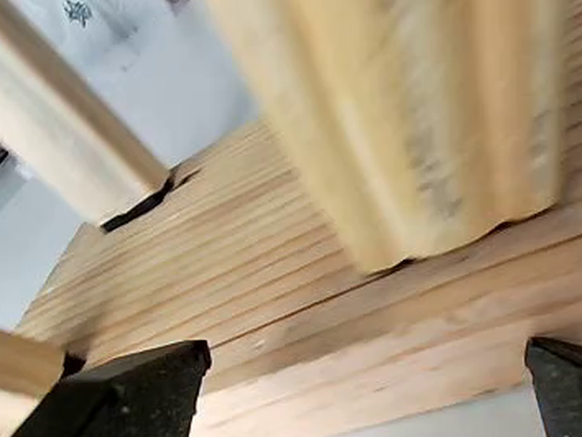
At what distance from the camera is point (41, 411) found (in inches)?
2.54

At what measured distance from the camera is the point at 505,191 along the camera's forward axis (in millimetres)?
93

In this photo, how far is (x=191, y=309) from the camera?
154 millimetres

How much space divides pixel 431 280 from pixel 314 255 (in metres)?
0.041

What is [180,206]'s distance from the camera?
224 mm

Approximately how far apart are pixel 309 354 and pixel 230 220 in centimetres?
8.5

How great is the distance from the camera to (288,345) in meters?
0.114

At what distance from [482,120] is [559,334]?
44 millimetres

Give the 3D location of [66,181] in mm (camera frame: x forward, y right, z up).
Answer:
(234, -94, 14)

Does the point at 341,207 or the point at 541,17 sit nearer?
the point at 541,17

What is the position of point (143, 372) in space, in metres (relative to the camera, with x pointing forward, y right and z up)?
(0.077, -0.023, -0.024)

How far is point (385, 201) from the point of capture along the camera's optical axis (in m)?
0.096

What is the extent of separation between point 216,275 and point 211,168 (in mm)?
84

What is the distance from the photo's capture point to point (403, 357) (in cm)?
10.1

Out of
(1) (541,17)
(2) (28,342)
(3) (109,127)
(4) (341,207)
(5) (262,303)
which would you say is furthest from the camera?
(3) (109,127)

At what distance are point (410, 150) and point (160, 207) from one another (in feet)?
0.550

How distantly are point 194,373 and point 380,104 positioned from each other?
0.058 meters

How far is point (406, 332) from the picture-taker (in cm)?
9.7

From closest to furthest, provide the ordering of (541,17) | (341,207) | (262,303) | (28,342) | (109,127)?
(541,17) → (341,207) → (262,303) → (28,342) → (109,127)

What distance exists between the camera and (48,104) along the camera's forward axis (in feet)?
0.695

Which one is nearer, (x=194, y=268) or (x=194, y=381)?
(x=194, y=381)

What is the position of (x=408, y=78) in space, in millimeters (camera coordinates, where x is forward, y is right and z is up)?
(81, 18, 21)

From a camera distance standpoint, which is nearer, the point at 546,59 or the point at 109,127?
the point at 546,59
